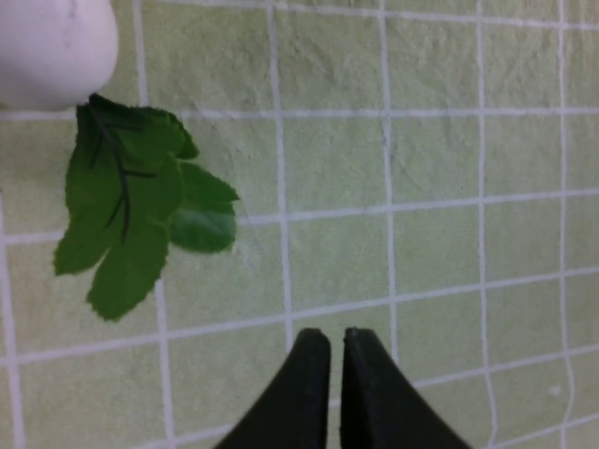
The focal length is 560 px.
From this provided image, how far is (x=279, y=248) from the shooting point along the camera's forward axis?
0.22 metres

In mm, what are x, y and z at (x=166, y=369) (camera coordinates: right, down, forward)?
(-49, 53, 209)

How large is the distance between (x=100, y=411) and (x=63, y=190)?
0.256 feet

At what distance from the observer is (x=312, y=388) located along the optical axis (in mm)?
89

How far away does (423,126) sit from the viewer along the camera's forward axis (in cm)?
24.2

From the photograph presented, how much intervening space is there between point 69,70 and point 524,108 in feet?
0.65

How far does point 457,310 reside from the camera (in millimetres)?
254

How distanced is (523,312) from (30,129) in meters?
0.22

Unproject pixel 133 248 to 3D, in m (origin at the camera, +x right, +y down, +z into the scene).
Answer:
(-0.044, 0.006, 0.151)

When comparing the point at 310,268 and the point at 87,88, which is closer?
the point at 87,88

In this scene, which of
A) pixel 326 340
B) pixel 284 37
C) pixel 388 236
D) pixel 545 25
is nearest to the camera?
pixel 326 340

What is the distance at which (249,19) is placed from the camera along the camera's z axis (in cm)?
21.3

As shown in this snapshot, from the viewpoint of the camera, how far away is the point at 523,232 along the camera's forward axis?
26.4 cm

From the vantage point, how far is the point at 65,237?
167 millimetres

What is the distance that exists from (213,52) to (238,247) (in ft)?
0.24

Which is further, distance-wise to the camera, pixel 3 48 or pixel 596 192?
pixel 596 192

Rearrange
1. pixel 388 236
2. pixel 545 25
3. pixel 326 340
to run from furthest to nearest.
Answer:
pixel 545 25
pixel 388 236
pixel 326 340

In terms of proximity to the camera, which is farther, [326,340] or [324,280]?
[324,280]

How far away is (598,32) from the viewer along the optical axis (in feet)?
0.90

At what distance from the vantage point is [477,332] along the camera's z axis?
0.845 feet

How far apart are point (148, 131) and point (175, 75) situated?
0.140ft

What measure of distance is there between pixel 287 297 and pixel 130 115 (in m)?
0.09

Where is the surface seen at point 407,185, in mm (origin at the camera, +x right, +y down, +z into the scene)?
(47, -17, 241)
